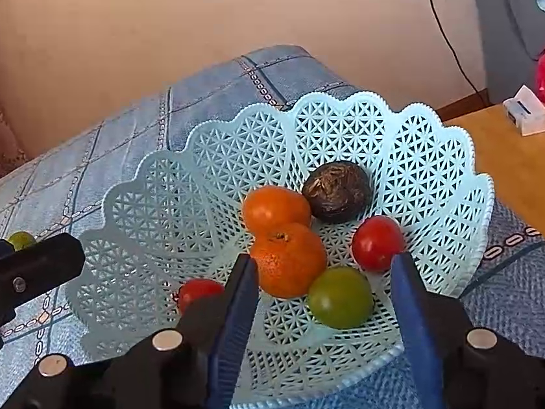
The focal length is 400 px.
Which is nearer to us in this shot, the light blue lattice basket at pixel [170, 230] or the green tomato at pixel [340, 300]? The green tomato
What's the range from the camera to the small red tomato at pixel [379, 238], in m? About 0.191 m
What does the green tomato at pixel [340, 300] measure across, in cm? About 2.8 cm
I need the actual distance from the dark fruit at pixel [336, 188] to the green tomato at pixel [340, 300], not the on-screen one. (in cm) About 7.8 cm
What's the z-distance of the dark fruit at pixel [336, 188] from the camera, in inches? About 9.0 in
